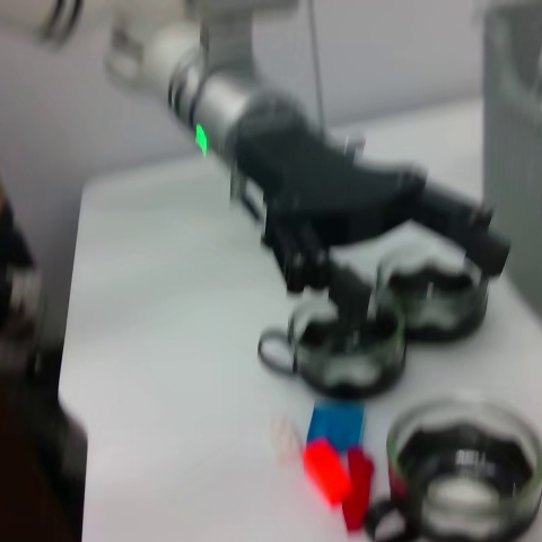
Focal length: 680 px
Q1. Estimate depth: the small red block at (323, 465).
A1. Approx. 387 mm.

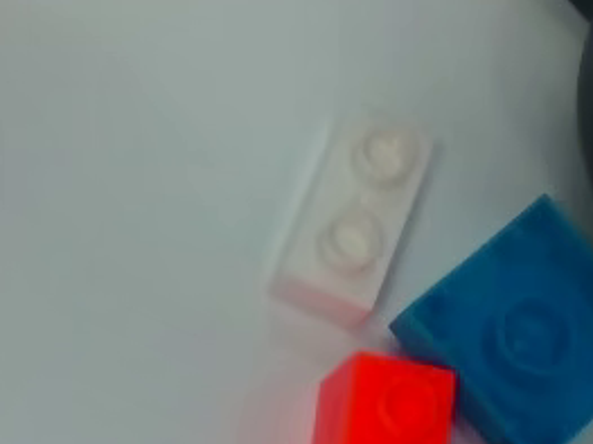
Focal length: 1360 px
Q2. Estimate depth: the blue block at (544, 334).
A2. Approx. 212 mm.

